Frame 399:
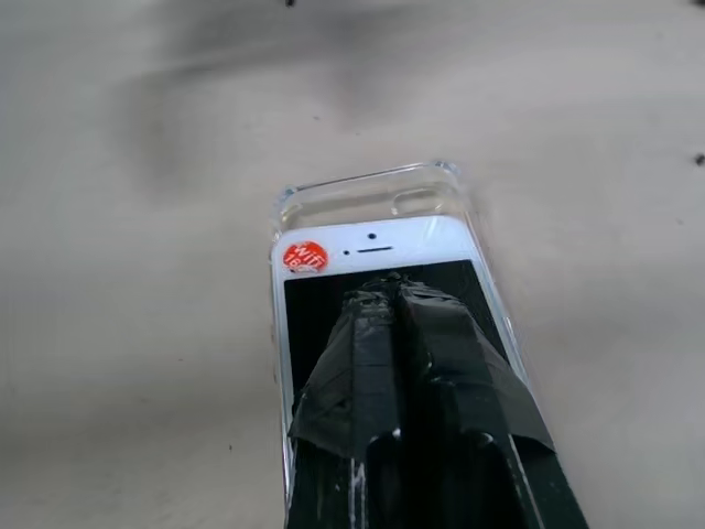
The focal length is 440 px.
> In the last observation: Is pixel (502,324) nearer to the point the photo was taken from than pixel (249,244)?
Yes.
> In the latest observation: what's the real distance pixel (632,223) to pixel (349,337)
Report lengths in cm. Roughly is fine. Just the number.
10
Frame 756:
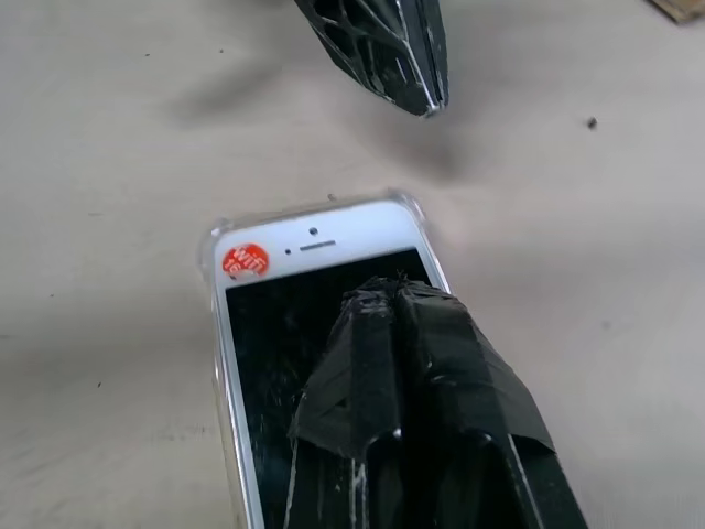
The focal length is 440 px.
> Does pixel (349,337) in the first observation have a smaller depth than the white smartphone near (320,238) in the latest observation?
Yes.
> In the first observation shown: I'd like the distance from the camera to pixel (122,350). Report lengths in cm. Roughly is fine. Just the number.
11
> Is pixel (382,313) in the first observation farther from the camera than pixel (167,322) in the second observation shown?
No.
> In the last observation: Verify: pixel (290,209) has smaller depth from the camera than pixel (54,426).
No.
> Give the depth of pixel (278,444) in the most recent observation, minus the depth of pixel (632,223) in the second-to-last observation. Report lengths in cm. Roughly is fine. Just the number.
-3
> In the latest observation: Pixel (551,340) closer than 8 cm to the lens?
No.
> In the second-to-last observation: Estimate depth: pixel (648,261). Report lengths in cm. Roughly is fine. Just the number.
11
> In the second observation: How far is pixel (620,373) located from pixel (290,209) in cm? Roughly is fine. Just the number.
9
